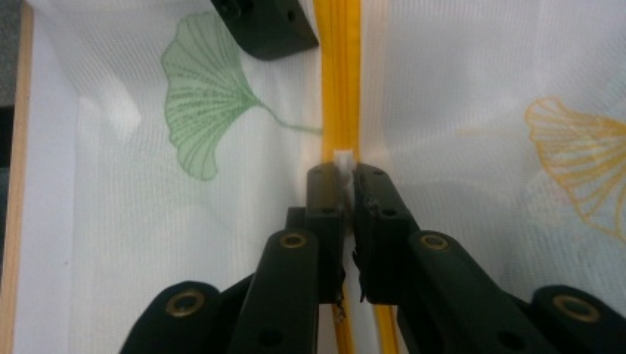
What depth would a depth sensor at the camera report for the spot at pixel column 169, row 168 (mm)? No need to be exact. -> The camera is 105 mm from the spot at pixel column 169, row 168.
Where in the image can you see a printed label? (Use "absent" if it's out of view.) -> absent
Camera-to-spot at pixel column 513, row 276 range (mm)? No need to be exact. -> Close to 96 mm.
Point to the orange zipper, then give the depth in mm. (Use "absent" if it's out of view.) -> column 338, row 74, 97 mm
